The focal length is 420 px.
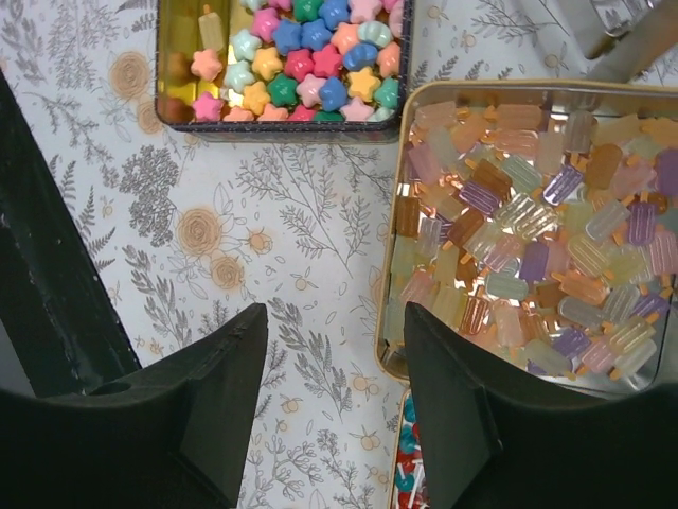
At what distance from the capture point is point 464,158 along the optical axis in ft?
0.914

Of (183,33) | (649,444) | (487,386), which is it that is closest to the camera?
(649,444)

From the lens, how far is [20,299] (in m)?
0.392

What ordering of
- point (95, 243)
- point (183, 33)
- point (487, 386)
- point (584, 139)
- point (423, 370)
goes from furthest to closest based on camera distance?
point (95, 243) → point (183, 33) → point (584, 139) → point (423, 370) → point (487, 386)

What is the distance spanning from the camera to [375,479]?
323 millimetres

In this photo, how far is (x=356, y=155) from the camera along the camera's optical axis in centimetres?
31.1

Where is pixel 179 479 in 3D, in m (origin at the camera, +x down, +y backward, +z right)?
(0.037, -0.069, -0.027)

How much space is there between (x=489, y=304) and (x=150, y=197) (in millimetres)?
284

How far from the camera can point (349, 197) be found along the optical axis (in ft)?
1.030

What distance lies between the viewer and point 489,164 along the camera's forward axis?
0.902ft

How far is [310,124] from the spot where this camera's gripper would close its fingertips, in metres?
0.155

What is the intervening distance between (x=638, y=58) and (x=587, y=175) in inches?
2.83

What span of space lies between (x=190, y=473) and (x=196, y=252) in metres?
0.291

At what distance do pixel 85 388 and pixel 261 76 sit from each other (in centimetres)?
31.9

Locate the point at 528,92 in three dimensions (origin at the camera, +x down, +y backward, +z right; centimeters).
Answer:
(-10.0, -24.8, 11.4)

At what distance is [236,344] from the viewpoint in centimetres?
10.5

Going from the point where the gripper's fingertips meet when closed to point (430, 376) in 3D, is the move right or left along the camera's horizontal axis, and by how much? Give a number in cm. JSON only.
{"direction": "right", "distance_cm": 2.5}

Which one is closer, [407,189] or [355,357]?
[407,189]

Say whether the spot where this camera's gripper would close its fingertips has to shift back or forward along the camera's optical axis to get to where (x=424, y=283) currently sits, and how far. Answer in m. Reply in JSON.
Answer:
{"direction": "forward", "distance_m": 0.141}

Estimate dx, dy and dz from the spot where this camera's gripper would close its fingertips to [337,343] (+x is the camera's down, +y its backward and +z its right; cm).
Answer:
(4.6, -17.4, 0.0)

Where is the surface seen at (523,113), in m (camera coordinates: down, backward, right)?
(-0.094, -0.266, 0.119)

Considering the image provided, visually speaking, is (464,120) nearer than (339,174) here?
Yes

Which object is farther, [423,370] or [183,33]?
[183,33]

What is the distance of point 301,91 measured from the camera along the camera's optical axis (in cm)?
29.9

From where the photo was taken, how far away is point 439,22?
291 mm

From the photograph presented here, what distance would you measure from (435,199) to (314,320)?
0.130 meters

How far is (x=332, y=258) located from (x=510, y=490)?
26.1cm
